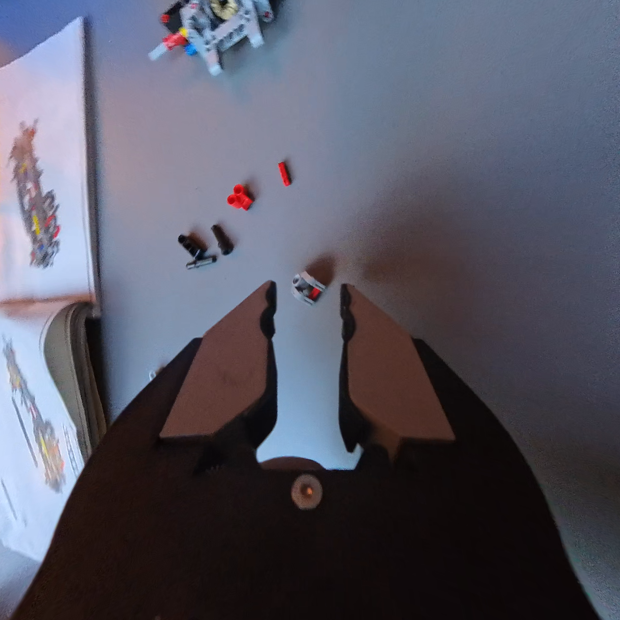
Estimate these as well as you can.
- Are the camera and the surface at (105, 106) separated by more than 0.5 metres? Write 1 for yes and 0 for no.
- 0
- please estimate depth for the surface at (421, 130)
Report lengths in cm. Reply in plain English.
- The surface at (421, 130) sits 14.7 centimetres from the camera.
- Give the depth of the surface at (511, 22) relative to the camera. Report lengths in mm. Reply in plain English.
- The surface at (511, 22) sits 132 millimetres from the camera.
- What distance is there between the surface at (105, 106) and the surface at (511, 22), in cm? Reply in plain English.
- The straight-line distance between the surface at (105, 106) and the surface at (511, 22) is 30.3 centimetres.
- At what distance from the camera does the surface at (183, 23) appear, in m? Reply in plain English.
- The distance between the lens and the surface at (183, 23) is 0.173 metres.
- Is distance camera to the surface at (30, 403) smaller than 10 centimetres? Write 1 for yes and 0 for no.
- 0
